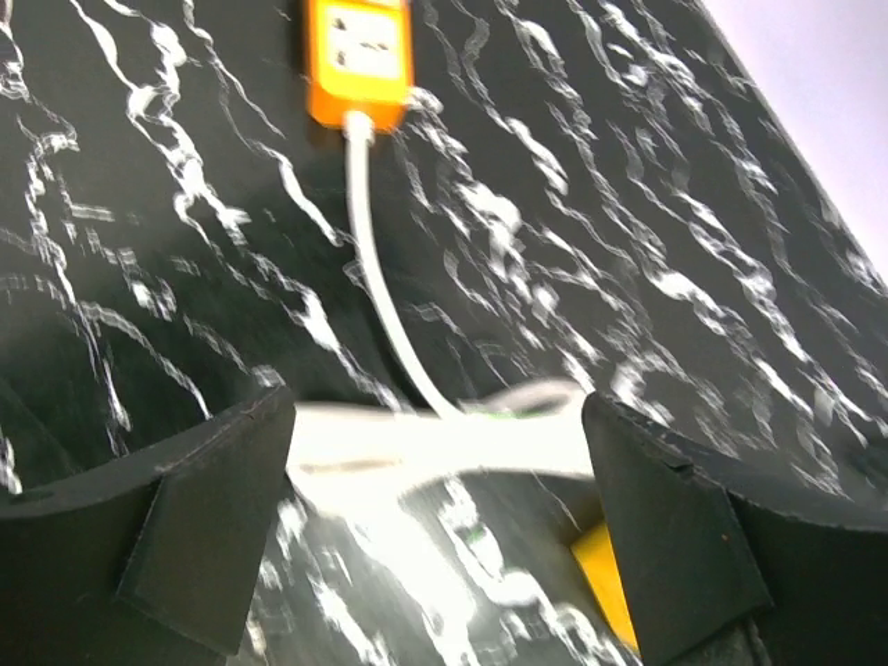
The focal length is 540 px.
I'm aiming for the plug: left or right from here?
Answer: left
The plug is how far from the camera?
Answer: about 27.8 cm
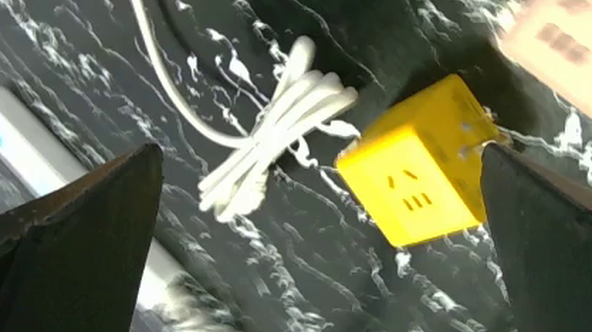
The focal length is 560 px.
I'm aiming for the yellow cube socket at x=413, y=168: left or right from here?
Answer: right
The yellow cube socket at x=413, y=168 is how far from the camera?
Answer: about 26.4 cm
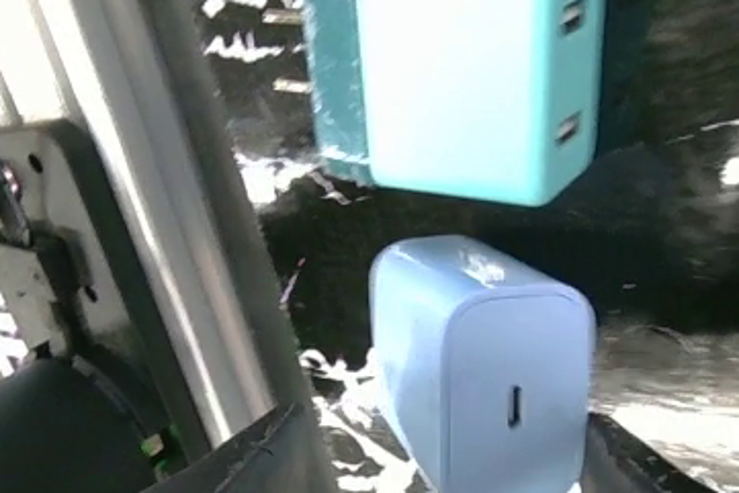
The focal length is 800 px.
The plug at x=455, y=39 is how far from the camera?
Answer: about 12.1 cm
